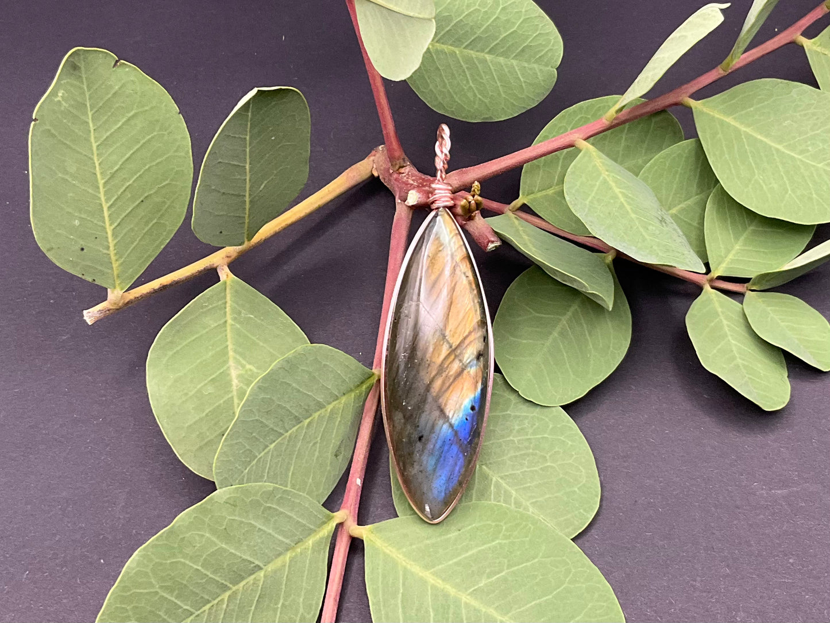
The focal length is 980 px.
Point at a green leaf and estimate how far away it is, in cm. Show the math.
Position in the image: (107, 169)
Edges: (104, 50), (109, 286)
Size in the image = sqrt((109 - 104)**2 + (286 - 50)**2) = 236 px
Actual size ~ 3.7 cm
Depth = focal length * actual size / size in the image = 980 * 3.7 / 236 = 15.4 cm
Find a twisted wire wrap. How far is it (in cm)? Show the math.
Position in the image: (441, 171)
Edges: (441, 206), (443, 123)
Size in the image = sqrt((443 - 441)**2 + (206 - 123)**2) = 83 px
Actual size ~ 1.4 cm
Depth = focal length * actual size / size in the image = 980 * 1.4 / 83 = 16.5 cm
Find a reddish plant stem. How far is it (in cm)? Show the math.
Position in the image: (606, 247)
Edges: (481, 200), (742, 292)
Size in the image = sqrt((742 - 481)**2 + (292 - 200)**2) = 277 px
Actual size ~ 5.1 cm
Depth = focal length * actual size / size in the image = 980 * 5.1 / 277 = 18.0 cm
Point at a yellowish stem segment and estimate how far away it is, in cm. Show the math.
Position in the image: (236, 251)
Edges: (87, 321), (373, 162)
Size in the image = sqrt((373 - 87)**2 + (321 - 162)**2) = 327 px
Actual size ~ 5.7 cm
Depth = focal length * actual size / size in the image = 980 * 5.7 / 327 = 17.1 cm
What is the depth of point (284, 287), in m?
0.19
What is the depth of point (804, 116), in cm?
16.9
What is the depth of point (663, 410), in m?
0.18
